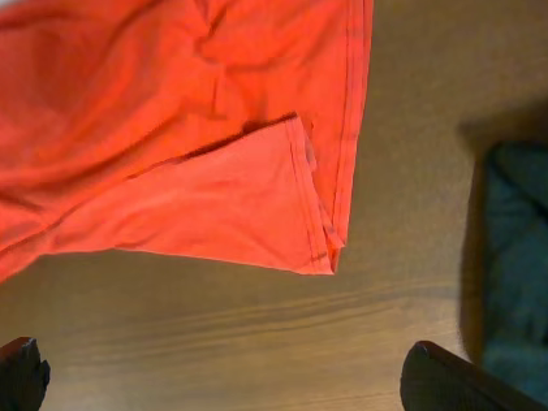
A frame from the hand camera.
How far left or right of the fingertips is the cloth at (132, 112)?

Looks like 10.0 centimeters left.

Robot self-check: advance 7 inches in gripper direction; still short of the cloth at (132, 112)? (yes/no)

Yes.

